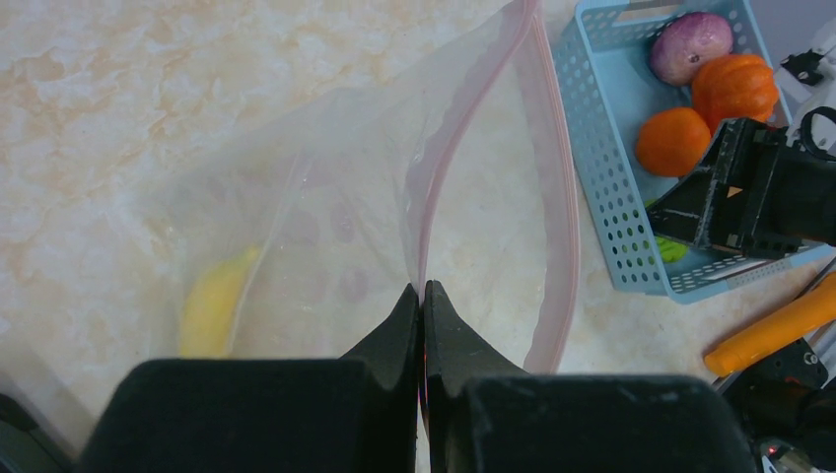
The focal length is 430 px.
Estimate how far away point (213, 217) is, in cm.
37.8
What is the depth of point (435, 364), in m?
0.08
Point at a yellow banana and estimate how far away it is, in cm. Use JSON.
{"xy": [212, 305], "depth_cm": 36.7}
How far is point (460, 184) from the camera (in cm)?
43.3
